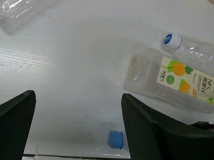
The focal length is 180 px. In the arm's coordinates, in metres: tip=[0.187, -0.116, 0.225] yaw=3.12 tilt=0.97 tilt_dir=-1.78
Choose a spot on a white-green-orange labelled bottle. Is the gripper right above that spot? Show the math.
White-green-orange labelled bottle: at (178, 82)
Where the gripper would land: (53, 91)
Error right in the image ~ 0.216 m
Error up in the image ~ 0.019 m
Image right, in the arm's axes = (cos(yaw), sin(yaw)) = (cos(3.12), sin(3.12)) = (-1.000, 0.022)
Image up, in the arm's axes = (-sin(yaw), cos(yaw)) = (-0.022, -1.000)
Move = error right * image right + error up * image up = 0.216 * (-1.000, 0.022) + 0.019 * (-0.022, -1.000) = (-0.216, -0.014) m
Goal = tip + move = (0.187, -0.116) + (-0.216, -0.014) = (-0.029, -0.130) m
Length of the move = sqrt((-0.216)**2 + (-0.014)**2) = 0.216 m
Lined up (within 0.02 m)? 0.216 >= 0.02, so no
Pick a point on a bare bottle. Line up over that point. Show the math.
Bare bottle: at (203, 54)
Where the gripper would land: (53, 91)
Error right in the image ~ 0.354 m
Error up in the image ~ 0.090 m
Image right, in the arm's axes = (cos(yaw), sin(yaw)) = (cos(3.12), sin(3.12)) = (-1.000, 0.022)
Image up, in the arm's axes = (-sin(yaw), cos(yaw)) = (-0.022, -1.000)
Move = error right * image right + error up * image up = 0.354 * (-1.000, 0.022) + 0.090 * (-0.022, -1.000) = (-0.356, -0.082) m
Goal = tip + move = (0.187, -0.116) + (-0.356, -0.082) = (-0.169, -0.198) m
Length of the move = sqrt((-0.356)**2 + (-0.082)**2) = 0.365 m
Already lined up (within 0.02 m)? 0.365 >= 0.02, so no
